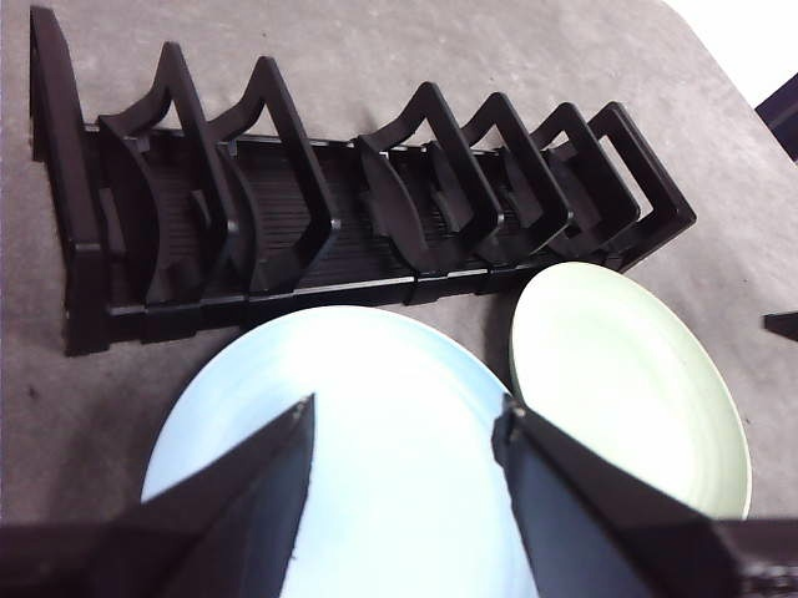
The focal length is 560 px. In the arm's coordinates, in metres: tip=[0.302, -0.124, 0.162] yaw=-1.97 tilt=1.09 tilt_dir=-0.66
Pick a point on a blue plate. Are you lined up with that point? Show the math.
Blue plate: at (363, 363)
Where the gripper would land if lowered straight down: (244, 581)
Offset right in the picture ≈ 0.041 m
Offset up in the picture ≈ 0.108 m
Picture right, in the arm's axes = (cos(yaw), sin(yaw)) = (cos(-1.97), sin(-1.97)) = (-0.389, -0.921)
Picture up, in the arm's axes = (-sin(yaw), cos(yaw)) = (0.921, -0.389)
Move = offset right × picture right + offset up × picture up = 0.041 × (-0.389, -0.921) + 0.108 × (0.921, -0.389) = (0.084, -0.080) m
Target = tip + move = (0.302, -0.124) + (0.084, -0.080) = (0.386, -0.204) m
Length of the move = √(0.084² + (-0.080)²) = 0.116 m
Lined up (within 0.02 m)? 0.116 ≥ 0.02, so no
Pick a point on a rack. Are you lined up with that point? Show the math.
Rack: at (312, 224)
Where the gripper would land if lowered straight down: (244, 581)
Offset right in the picture ≈ -0.011 m (measured parallel to the ground, though from here the point appears right of the landing spot)
Offset up in the picture ≈ 0.133 m
Picture right, in the arm's axes = (cos(yaw), sin(yaw)) = (cos(-1.97), sin(-1.97)) = (-0.389, -0.921)
Picture up, in the arm's axes = (-sin(yaw), cos(yaw)) = (0.921, -0.389)
Move = offset right × picture right + offset up × picture up = -0.011 × (-0.389, -0.921) + 0.133 × (0.921, -0.389) = (0.127, -0.042) m
Target = tip + move = (0.302, -0.124) + (0.127, -0.042) = (0.429, -0.166) m
Length of the move = √(0.127² + (-0.042)²) = 0.134 m
Lined up (within 0.02 m)? 0.134 ≥ 0.02, so no
